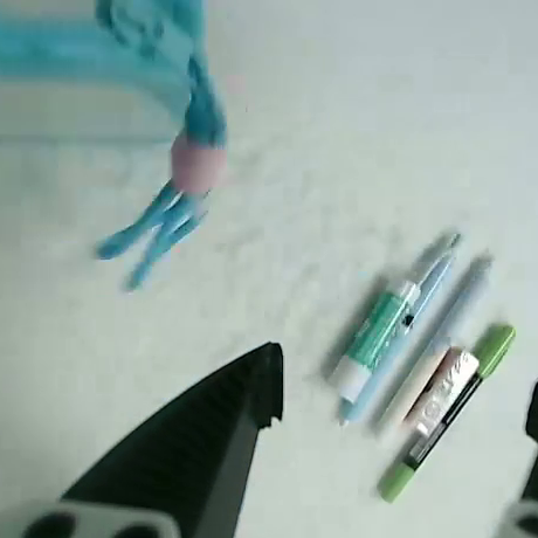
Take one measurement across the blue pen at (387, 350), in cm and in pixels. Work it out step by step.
Real span ~ 15.0 cm
Opposite edges: (342, 426), (458, 234)
Span in pixels = sqrt((458 - 342)**2 + (426 - 234)**2) = 224 px
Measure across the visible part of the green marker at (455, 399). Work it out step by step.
Real span ~ 14.3 cm
Opposite edges: (385, 500), (508, 325)
Span in pixels = sqrt((508 - 385)**2 + (500 - 325)**2) = 214 px
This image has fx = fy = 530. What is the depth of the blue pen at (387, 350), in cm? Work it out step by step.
Distance from the camera = focal length * real span / span in pixels = 530 * 15.0 / 224 = 35.5 cm
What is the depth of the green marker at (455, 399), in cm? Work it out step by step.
Distance from the camera = focal length * real span / span in pixels = 530 * 14.3 / 214 = 35.4 cm
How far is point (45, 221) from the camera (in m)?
0.28
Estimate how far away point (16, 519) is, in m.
0.07
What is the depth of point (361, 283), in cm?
34.1
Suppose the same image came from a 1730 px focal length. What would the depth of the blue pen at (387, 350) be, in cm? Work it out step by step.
Distance from the camera = focal length * real span / span in pixels = 1730 * 15.0 / 224 = 115.8 cm
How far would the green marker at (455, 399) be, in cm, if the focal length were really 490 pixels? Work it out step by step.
Distance from the camera = focal length * real span / span in pixels = 490 * 14.3 / 214 = 32.7 cm
